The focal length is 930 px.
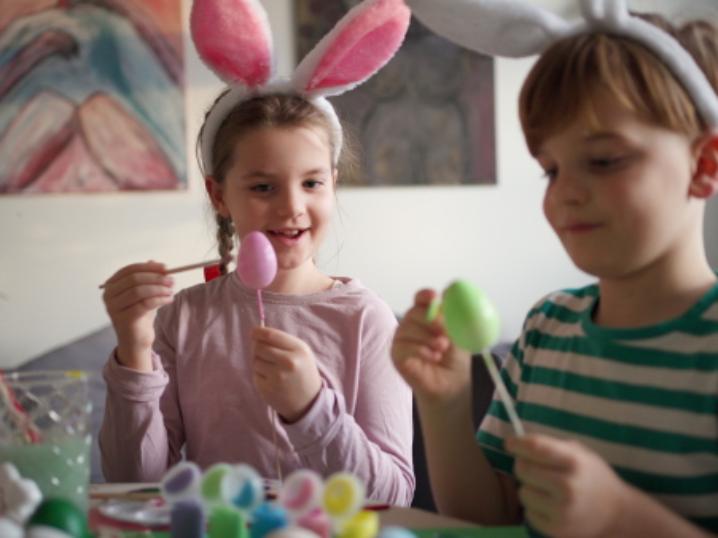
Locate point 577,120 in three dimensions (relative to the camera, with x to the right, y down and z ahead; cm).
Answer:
(22, -15, 95)

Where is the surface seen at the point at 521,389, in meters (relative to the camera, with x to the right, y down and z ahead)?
(0.20, 0.15, 1.16)

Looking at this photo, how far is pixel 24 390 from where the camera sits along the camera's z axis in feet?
3.32

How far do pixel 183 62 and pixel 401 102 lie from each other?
2.60 feet

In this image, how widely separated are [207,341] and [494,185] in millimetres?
2113

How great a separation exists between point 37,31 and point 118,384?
215cm

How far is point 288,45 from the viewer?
3.37 meters

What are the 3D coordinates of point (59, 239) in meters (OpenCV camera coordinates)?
(-1.03, -0.10, 3.23)

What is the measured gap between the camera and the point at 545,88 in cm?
98

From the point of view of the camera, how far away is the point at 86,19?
10.5 ft

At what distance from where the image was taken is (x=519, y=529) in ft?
3.30

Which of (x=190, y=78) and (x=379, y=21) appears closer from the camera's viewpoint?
(x=379, y=21)

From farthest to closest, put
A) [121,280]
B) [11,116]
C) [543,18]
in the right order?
1. [11,116]
2. [121,280]
3. [543,18]

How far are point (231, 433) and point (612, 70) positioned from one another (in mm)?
888

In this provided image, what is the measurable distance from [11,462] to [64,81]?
245 centimetres

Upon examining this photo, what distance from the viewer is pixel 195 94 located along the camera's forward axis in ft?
10.9

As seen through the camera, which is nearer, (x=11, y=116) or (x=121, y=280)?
(x=121, y=280)

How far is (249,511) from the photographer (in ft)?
2.79

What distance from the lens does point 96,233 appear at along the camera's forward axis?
10.7 ft

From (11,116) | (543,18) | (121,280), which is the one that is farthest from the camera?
(11,116)

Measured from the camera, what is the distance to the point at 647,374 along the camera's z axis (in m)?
0.95

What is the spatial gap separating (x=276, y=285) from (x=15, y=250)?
1855 millimetres

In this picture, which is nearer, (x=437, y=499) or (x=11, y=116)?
(x=437, y=499)
